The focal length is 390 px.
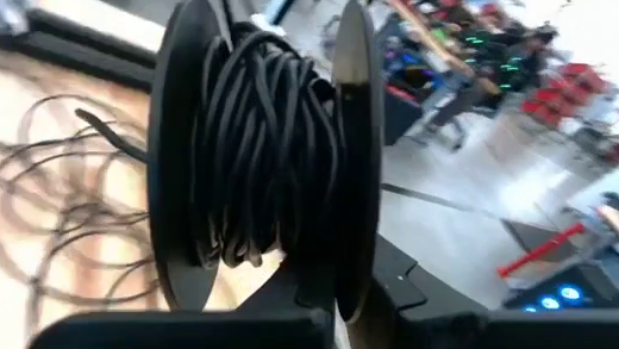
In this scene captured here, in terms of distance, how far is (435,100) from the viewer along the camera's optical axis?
10.085 feet

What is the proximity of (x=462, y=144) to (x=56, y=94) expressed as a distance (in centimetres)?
417.1

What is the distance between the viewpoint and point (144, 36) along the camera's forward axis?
0.548m

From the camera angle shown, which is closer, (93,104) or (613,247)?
(93,104)

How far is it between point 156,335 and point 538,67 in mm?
4026

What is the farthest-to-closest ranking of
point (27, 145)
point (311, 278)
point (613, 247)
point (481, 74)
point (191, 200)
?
point (481, 74) → point (613, 247) → point (27, 145) → point (191, 200) → point (311, 278)

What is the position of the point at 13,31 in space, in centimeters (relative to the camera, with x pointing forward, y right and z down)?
(37.2, -30.1, -14.5)

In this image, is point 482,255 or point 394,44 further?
point 394,44

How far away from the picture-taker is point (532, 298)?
232.3cm

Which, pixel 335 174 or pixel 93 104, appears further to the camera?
pixel 93 104

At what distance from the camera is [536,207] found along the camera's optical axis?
13.487 feet

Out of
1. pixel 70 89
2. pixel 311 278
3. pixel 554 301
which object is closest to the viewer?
pixel 311 278

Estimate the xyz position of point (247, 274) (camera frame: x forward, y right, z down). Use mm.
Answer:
(378, -62, 98)

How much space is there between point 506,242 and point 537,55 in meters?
1.644

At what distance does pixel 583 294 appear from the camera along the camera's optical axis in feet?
7.153

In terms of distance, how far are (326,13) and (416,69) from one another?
1.788 meters

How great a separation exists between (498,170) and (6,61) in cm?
450.8

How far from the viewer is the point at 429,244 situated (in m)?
2.324

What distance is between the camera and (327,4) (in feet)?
14.631

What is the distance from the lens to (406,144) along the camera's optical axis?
317.9cm

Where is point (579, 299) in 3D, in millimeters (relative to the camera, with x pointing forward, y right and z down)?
(2190, 1507, 699)

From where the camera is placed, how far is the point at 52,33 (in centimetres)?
41.7

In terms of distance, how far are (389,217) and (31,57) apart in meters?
2.059
